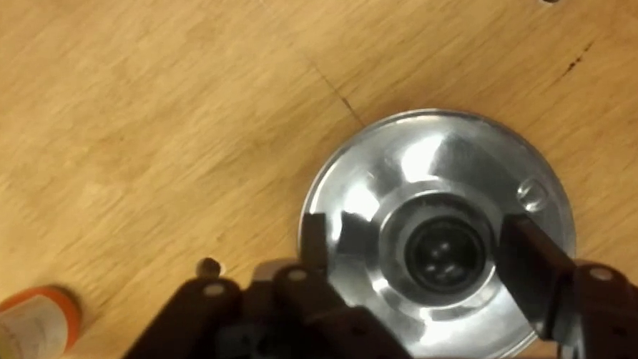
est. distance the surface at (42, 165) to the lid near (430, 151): 0.146 m
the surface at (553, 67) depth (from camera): 0.184 m
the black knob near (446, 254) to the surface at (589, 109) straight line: 0.073 m
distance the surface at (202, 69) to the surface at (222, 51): 0.010 m
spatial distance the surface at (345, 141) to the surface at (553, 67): 0.077 m
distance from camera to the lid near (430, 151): 0.178 m
